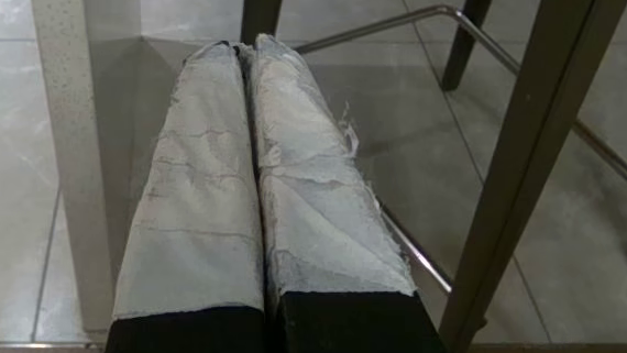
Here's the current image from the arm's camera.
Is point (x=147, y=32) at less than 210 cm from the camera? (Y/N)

Y

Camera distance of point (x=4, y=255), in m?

0.889 m, roughly.

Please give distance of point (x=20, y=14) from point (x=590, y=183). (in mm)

I get 1010 mm.

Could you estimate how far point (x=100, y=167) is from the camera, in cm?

Maybe 64.9 cm.

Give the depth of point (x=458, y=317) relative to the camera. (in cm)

About 75.4 cm from the camera.

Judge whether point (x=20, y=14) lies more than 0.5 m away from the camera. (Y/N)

Y

